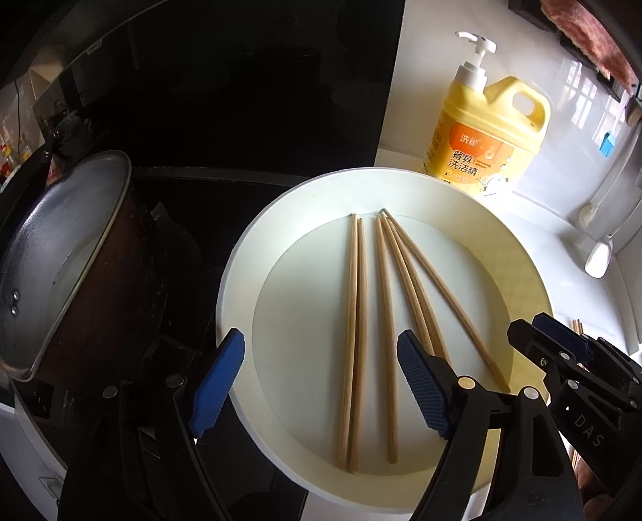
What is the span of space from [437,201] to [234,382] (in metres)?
0.251

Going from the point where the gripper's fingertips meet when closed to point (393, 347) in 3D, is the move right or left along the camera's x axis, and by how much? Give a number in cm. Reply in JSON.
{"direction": "right", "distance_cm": 5.9}

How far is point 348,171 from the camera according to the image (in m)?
0.219

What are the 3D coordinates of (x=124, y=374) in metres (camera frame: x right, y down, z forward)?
(-0.141, 0.076, 0.122)

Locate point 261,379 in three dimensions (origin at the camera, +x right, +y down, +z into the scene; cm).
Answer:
(-4.5, 8.5, 17.1)

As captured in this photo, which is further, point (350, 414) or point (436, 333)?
point (436, 333)

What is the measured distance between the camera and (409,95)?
0.845ft

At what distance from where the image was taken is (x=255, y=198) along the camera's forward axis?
303mm

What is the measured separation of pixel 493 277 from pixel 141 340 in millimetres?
337

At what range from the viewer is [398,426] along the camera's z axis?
0.155 metres

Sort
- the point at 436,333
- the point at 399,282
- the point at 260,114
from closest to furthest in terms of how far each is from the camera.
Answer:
the point at 436,333, the point at 399,282, the point at 260,114

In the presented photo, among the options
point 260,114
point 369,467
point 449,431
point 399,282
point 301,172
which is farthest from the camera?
point 301,172

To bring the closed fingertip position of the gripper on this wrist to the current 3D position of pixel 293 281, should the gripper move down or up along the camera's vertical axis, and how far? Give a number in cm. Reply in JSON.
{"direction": "up", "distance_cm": 2.3}

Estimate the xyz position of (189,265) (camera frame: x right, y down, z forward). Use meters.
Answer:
(-0.126, -0.003, 0.211)

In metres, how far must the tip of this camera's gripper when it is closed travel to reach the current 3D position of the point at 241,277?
0.076

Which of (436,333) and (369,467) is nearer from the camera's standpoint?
(369,467)

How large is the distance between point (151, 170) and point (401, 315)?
45.2cm

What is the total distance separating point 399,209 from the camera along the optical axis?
0.261 meters

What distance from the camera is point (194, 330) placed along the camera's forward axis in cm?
18.4

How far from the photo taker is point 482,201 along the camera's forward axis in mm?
271

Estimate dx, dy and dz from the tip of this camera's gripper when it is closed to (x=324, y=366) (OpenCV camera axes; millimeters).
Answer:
(3, 41, 49)

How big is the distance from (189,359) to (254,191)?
232 millimetres

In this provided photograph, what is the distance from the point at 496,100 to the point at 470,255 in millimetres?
183

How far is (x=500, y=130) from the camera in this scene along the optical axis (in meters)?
0.183

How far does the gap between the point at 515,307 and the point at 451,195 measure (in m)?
0.141

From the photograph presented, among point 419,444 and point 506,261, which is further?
point 506,261

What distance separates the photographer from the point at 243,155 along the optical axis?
302 millimetres
